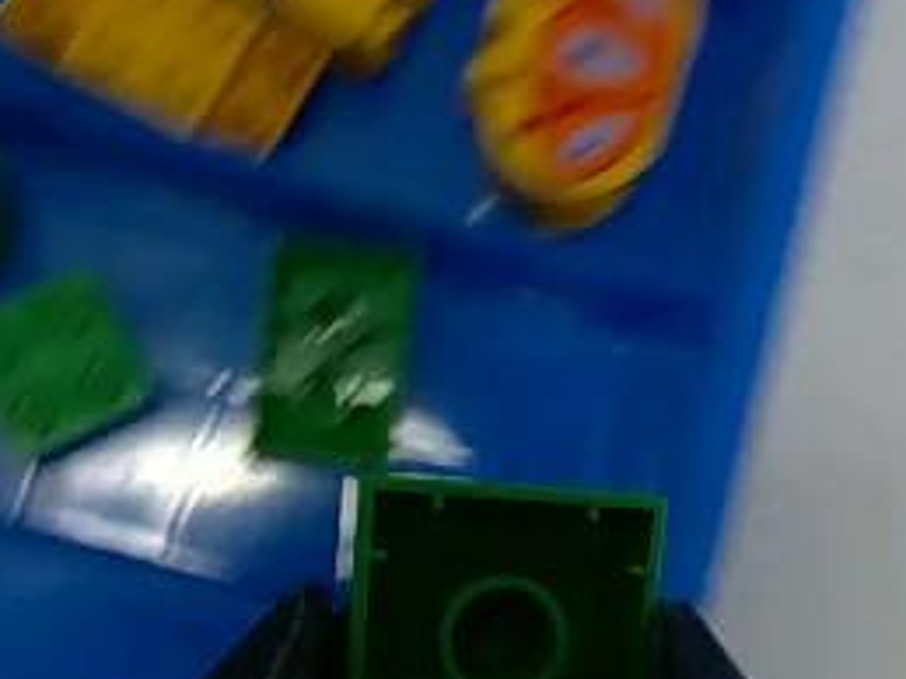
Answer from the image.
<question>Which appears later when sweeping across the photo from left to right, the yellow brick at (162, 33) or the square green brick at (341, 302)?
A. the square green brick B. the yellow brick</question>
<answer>A</answer>
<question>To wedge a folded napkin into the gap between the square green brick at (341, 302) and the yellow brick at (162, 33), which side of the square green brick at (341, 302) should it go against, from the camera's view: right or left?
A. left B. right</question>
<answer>A</answer>
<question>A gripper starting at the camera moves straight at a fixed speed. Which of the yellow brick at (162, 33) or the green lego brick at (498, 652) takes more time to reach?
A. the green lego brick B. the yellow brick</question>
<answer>B</answer>
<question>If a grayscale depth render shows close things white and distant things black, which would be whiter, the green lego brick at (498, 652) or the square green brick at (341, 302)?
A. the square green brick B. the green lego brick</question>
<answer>B</answer>
